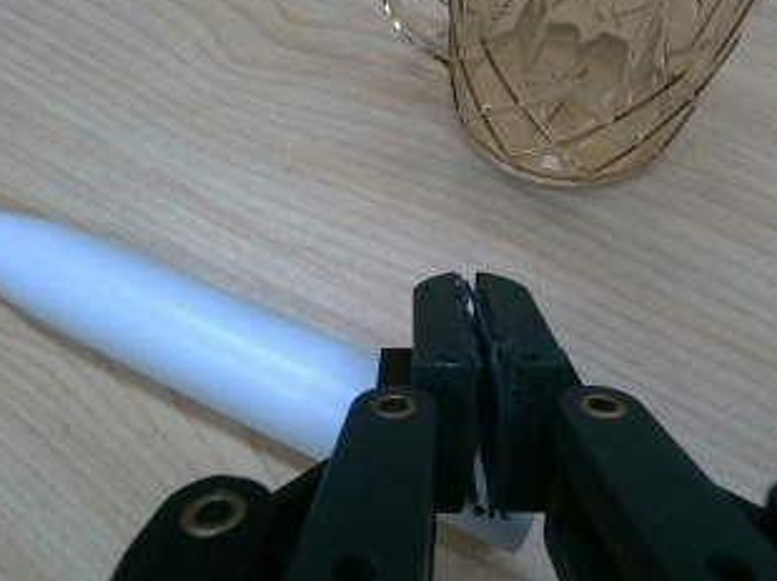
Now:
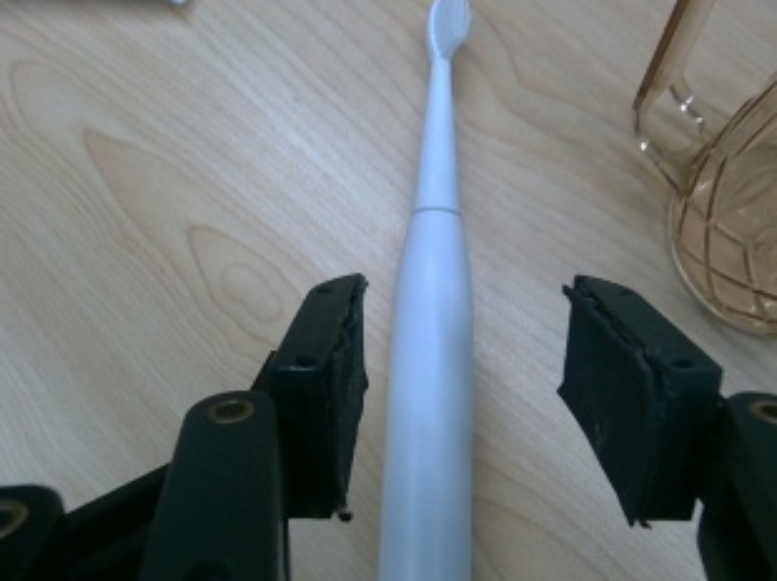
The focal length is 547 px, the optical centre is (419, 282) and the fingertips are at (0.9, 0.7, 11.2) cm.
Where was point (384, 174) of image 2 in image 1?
[148, 118]
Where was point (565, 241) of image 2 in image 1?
[346, 142]
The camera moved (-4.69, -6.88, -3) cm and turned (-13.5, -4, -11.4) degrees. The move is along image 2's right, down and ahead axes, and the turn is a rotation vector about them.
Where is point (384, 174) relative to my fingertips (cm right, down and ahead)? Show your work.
In image 1: (148, 118)
Lens distortion: small
With the camera's turn undone = (148, 118) rotated by (13.5, 4, 11.4) degrees = (219, -81)
Disparity in y = -81 − 174 = -255 px
Pixels from centre = -81 − 282 = -363 px
Depth = (focal length × move down − pixels from centre × move ahead) ÷ disparity = (547 × (-6.88) − (-363) × (-3)) ÷ (-255) = (-3763.36 − 1089) ÷ (-255) = -4852.36 ÷ (-255) = 19.0 cm
Right of the camera = (x − centre x) × depth ÷ focal length = (384 − 419) × 19.0 ÷ 547 = -1.2 cm
Down from the camera = (y − centre y) × depth ÷ focal length = (174 − 282) × 19.0 ÷ 547 = -3.8 cm
From the fingertips = (right, down, depth) − fingertips = (-1.2, -3.8, 19.0) − (0.9, 0.7, 11.2) = (-2.1, -4.5, 7.8) cm
If I closed now, would that point be between the fingertips? no
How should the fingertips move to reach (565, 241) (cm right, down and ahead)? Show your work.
In image 1: (346, 142)
Lens distortion: small
With the camera's turn undone = (346, 142) rotated by (13.5, 4, 11.4) degrees = (425, -14)
Disparity in y = -14 − 241 = -255 px
Pixels from centre = -14 − 282 = -296 px
Depth = (focal length × move down − pixels from centre × move ahead) ÷ disparity = (547 × (-6.88) − (-296) × (-3)) ÷ (-255) = (-3763.36 − 888) ÷ (-255) = -4651.36 ÷ (-255) = 18.2 cm
Right of the camera = (x − centre x) × depth ÷ focal length = (565 − 419) × 18.2 ÷ 547 = 4.9 cm
Down from the camera = (y − centre y) × depth ÷ focal length = (241 − 282) × 18.2 ÷ 547 = -1.4 cm
From the fingertips = (right, down, depth) − fingertips = (4.9, -1.4, 18.2) − (0.9, 0.7, 11.2) = (4.0, -2.1, 7.0) cm
If I closed now, would that point be between the fingertips? no
